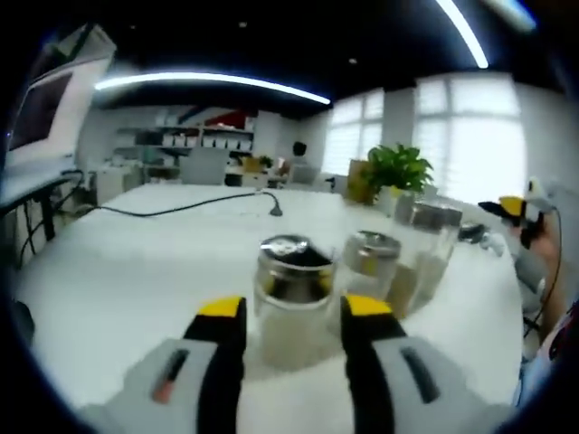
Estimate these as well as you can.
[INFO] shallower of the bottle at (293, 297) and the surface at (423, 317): the bottle at (293, 297)
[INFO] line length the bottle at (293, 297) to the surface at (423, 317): 7 inches
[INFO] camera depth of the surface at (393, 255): 5 inches
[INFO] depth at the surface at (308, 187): 107 inches
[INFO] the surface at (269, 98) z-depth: 171 inches
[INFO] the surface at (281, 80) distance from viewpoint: 122 inches
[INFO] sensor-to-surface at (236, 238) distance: 13 inches
